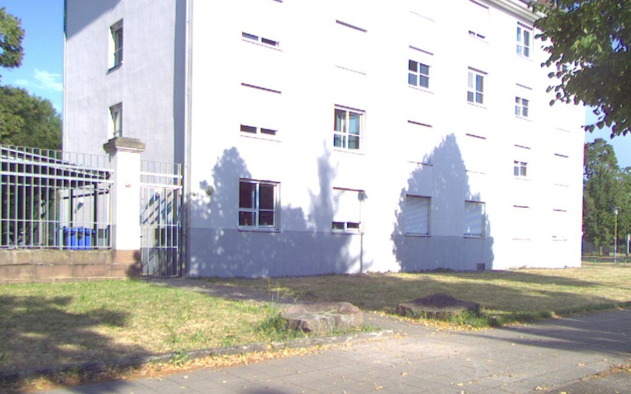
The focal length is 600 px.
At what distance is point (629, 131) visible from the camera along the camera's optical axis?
9.03 metres

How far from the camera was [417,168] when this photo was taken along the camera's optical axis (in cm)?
2296

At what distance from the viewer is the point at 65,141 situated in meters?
24.3

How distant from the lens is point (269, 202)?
18620 millimetres

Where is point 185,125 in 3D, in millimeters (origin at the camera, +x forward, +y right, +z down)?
(16696, -3582, -1887)

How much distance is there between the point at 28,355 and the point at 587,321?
353 inches

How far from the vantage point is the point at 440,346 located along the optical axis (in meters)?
7.53

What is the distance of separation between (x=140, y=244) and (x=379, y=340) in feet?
31.8

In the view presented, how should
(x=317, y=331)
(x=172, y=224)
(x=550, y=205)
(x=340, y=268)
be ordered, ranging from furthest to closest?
(x=550, y=205), (x=340, y=268), (x=172, y=224), (x=317, y=331)

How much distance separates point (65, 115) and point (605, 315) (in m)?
21.1

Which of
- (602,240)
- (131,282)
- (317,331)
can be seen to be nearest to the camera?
(317,331)

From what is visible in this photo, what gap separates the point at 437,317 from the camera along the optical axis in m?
10.3

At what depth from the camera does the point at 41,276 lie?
1368 cm

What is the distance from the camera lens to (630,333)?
363 inches

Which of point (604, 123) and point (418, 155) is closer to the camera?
point (604, 123)

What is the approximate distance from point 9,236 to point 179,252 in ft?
14.5

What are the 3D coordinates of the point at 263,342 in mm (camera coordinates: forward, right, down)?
(6885, -613, 1639)

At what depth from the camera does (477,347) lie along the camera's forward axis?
7609 millimetres

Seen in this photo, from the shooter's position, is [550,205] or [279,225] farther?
[550,205]

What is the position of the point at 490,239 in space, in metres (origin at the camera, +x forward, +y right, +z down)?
(26.03, 7.58, 1.79)

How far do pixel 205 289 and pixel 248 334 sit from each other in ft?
17.3

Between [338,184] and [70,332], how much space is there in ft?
43.7

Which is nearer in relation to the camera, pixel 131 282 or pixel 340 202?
pixel 131 282
